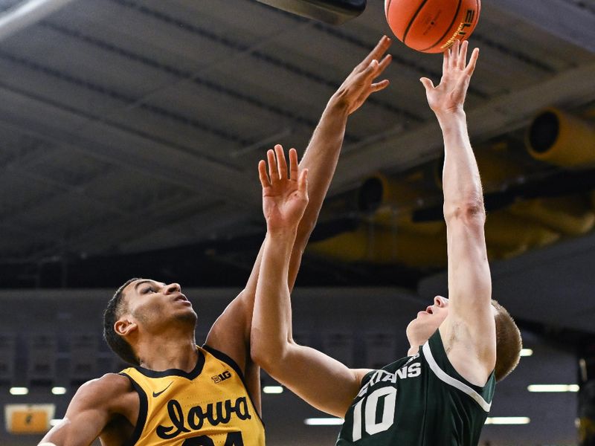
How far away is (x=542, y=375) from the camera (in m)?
14.5

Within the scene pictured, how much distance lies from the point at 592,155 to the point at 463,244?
23.8 feet

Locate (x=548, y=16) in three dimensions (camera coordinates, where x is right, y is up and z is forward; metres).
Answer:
(2.26, 1.86, 8.34)

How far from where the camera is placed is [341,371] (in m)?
3.45

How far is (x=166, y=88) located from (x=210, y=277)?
499 centimetres

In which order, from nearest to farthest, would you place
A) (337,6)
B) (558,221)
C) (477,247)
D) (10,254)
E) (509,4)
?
1. (477,247)
2. (337,6)
3. (509,4)
4. (558,221)
5. (10,254)

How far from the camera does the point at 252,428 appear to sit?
3.23m

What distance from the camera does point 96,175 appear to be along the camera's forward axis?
1298 cm

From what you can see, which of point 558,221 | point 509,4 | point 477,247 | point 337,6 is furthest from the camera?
point 558,221

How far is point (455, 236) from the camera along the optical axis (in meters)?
3.04

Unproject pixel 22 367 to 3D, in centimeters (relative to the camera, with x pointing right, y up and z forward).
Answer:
(-421, -221, 1420)

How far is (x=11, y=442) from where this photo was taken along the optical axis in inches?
541

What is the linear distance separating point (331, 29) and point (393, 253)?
4.70 meters

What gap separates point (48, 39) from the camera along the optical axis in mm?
9477

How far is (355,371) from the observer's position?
11.5 feet

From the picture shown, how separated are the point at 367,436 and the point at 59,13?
7.00m

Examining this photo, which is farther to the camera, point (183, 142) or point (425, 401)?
point (183, 142)

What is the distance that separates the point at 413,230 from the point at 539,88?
10.5 feet

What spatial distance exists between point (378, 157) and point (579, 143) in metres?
2.77

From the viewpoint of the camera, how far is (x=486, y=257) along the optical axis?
307cm

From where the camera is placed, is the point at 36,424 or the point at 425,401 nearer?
the point at 425,401

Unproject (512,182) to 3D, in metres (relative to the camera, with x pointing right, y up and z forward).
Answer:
(2.54, 0.48, 10.98)

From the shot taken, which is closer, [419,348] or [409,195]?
[419,348]
